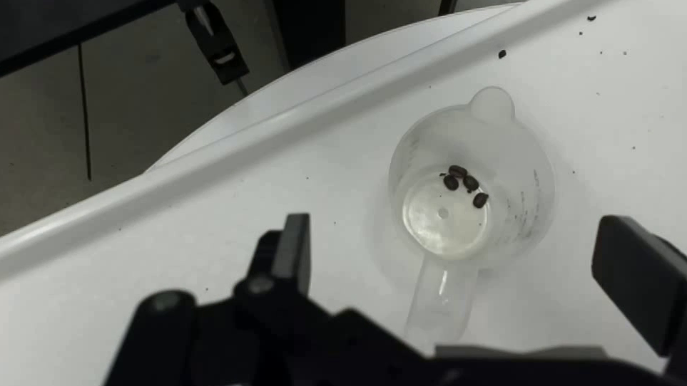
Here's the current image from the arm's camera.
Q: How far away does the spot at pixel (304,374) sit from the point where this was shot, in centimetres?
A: Roughly 9.7 centimetres
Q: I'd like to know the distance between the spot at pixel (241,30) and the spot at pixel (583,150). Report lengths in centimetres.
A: Roughly 106.7 centimetres
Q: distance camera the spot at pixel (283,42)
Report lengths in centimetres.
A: Roughly 63.5 centimetres
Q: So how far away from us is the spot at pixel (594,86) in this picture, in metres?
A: Roughly 0.362 metres
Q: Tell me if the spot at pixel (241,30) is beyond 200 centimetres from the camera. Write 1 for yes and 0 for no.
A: 0
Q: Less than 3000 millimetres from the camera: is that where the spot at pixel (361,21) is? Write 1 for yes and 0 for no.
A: 1
